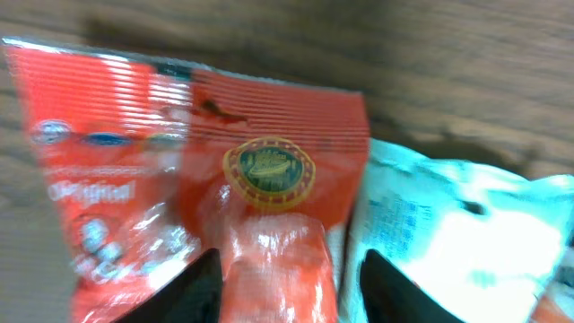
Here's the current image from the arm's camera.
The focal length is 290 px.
Q: Shift needed to aim at the red snack bag located at (106, 122), excluding any forward motion?
A: 5.9 cm left / 4.2 cm up
Q: Exercise: find the lateral displacement from the fingertips to the pale green packet located at (467, 224).
A: 6.8 cm right
Q: To aim straight at the pale green packet located at (467, 224), how far up or down in the gripper frame should the gripper travel?
A: 0.3 cm up
